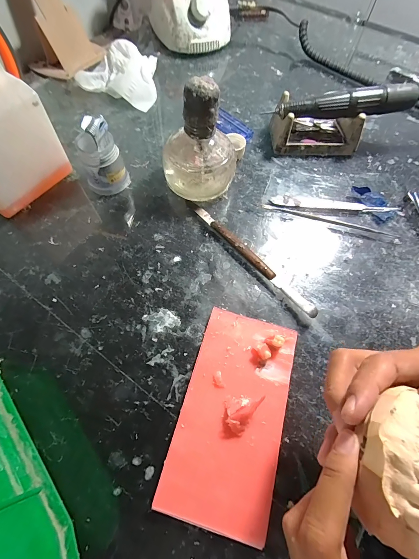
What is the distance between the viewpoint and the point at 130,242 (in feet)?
0.915

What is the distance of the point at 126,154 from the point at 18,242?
15.7 cm

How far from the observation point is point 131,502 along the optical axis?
187mm

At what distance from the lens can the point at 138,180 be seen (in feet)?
1.029

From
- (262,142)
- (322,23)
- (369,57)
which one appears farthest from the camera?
(322,23)

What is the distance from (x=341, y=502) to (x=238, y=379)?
0.359 ft

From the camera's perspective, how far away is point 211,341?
23.2 centimetres

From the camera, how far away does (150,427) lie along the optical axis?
0.206m

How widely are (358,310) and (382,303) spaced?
0.025 m

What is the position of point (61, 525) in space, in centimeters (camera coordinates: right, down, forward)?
(-9.4, 15.5, 17.4)

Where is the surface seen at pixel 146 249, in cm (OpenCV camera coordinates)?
(-6.3, -3.0, 27.5)

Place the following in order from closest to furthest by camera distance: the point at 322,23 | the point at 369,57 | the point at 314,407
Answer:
the point at 314,407, the point at 369,57, the point at 322,23

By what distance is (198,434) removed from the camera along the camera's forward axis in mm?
201

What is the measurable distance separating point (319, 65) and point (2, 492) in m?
0.596

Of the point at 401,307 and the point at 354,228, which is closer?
the point at 401,307

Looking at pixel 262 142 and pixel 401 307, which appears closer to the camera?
pixel 401 307

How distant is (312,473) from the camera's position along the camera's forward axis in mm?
197

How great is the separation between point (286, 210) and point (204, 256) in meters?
0.104

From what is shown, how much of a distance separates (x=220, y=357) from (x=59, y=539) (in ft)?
0.494

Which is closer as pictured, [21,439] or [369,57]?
[21,439]

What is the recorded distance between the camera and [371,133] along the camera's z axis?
36.0 cm

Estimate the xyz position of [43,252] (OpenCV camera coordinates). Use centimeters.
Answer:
(-16.2, -2.7, 26.9)

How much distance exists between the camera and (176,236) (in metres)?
0.282
